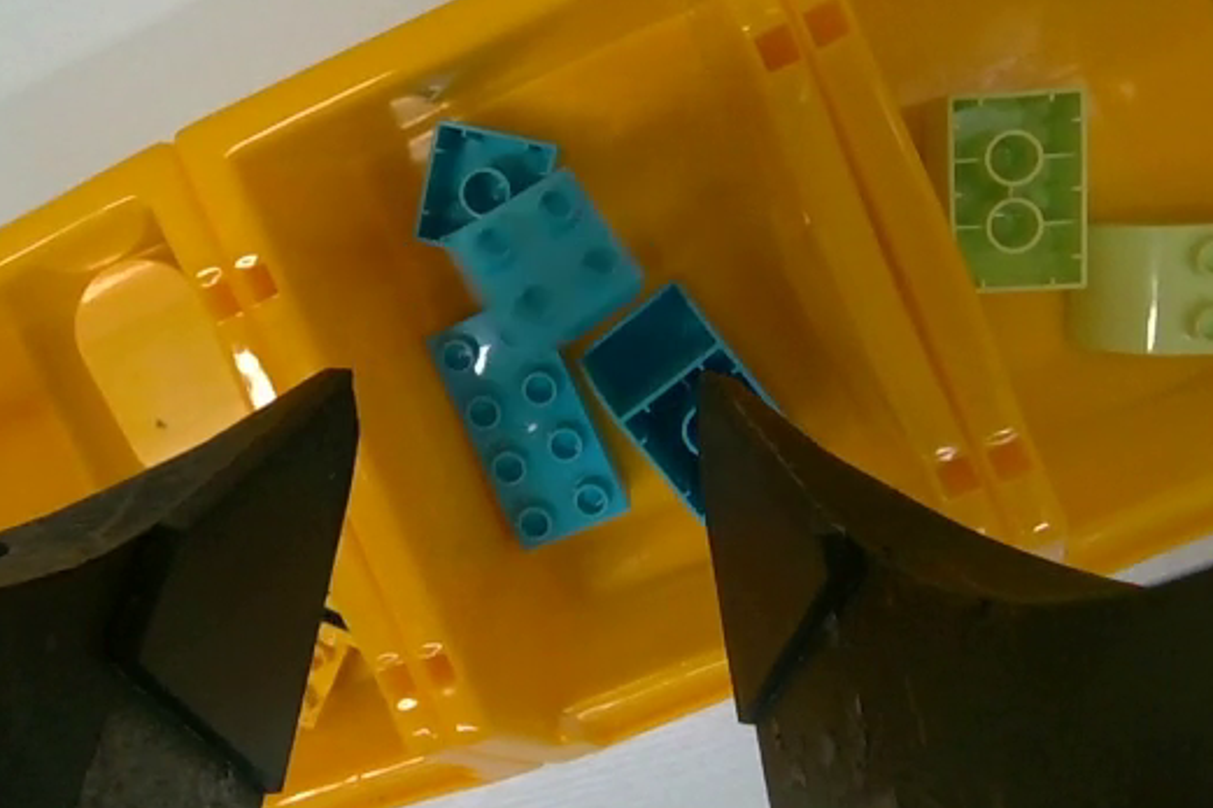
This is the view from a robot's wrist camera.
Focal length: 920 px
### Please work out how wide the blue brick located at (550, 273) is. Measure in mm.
about 37 mm

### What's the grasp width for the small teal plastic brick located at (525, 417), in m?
about 0.031 m

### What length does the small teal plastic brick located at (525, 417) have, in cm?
about 6.2 cm

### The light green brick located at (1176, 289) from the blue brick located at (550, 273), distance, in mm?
about 150 mm

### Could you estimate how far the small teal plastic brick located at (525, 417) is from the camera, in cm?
about 23.7 cm

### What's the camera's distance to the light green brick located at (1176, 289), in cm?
about 21.6 cm

